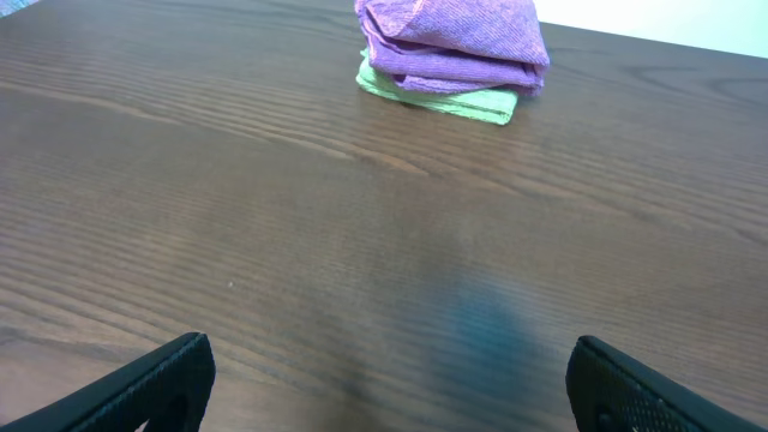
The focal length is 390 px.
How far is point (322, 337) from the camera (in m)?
0.221
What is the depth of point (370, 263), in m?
0.256
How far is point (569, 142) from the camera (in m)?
0.354
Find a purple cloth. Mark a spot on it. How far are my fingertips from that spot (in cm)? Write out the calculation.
Where the fingertips would meet: pixel (382, 354), depth ≈ 9.5 cm
Purple cloth: pixel (451, 46), depth ≈ 30.7 cm
Ahead = object depth - fingertip depth = 30.7 - 9.5 = 21.2 cm
Right of the fingertips ≈ 5.2 cm
Down from the fingertips ≈ -16.8 cm
Total distance = √(ahead² + right² + down²) = √(21.2² + 5.2² + (-16.8)²) = 27.5 cm
